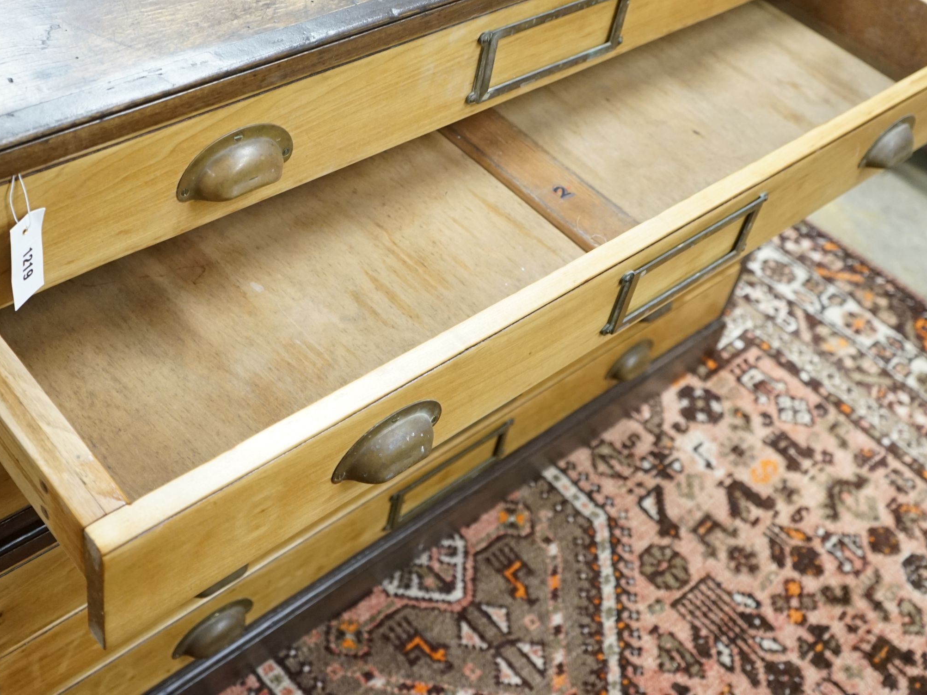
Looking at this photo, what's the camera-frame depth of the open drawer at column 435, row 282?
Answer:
Roughly 133.0 cm.
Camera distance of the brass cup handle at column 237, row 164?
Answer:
118.0 cm.
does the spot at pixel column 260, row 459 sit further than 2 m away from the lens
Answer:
no
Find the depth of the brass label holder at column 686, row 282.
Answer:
Roughly 143.6 cm from the viewpoint.
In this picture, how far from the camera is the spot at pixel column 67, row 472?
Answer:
Maybe 107.0 cm.
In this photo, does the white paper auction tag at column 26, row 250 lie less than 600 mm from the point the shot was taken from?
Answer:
no
